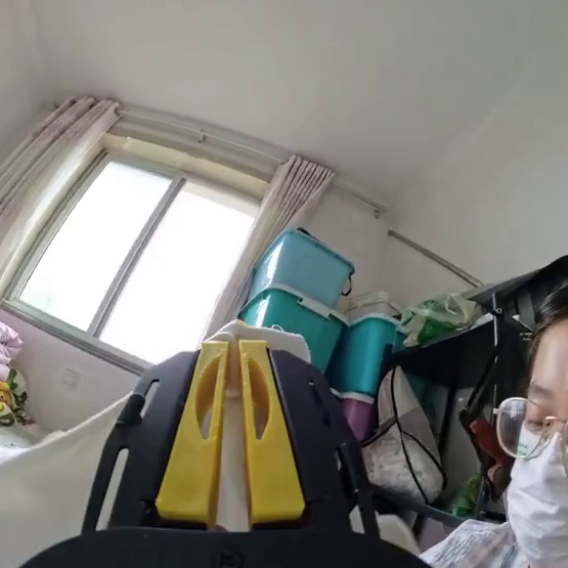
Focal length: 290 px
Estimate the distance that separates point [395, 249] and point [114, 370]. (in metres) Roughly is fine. It's about 2.27 m.
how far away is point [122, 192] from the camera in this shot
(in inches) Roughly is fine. Looks like 83 in.
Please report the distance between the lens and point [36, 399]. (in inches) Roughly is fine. Approximately 46 in.
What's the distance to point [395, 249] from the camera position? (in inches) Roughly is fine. I'd estimate 92 in.
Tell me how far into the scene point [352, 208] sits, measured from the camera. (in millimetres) Approximately 2511 mm.
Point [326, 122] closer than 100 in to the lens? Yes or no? Yes
